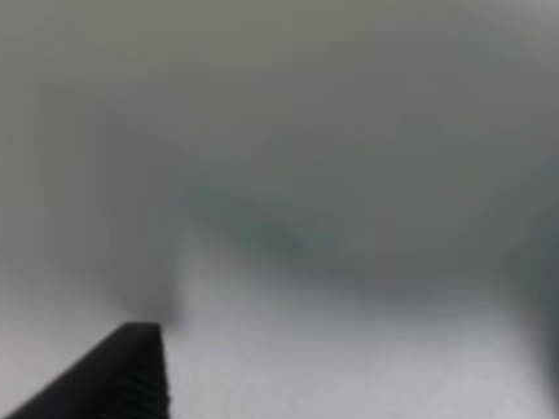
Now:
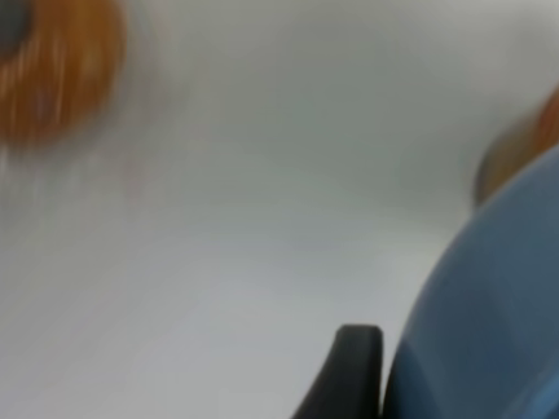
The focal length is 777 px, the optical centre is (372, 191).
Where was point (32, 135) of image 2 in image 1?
out of view
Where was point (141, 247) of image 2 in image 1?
out of view
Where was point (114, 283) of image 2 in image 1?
out of view
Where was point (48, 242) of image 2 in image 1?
out of view
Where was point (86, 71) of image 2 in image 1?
out of view
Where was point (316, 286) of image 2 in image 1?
out of view
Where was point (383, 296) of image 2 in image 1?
out of view
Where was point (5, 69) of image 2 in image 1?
out of view
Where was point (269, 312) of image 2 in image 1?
out of view
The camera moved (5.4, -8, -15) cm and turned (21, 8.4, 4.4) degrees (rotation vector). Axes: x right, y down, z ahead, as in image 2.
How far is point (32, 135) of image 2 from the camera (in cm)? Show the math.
Same point in image 1: out of view, so can't triangulate
Estimated depth ≈ 27.4 cm
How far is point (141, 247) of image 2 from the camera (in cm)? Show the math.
Same point in image 1: out of view, so can't triangulate
Estimated depth ≈ 29.0 cm
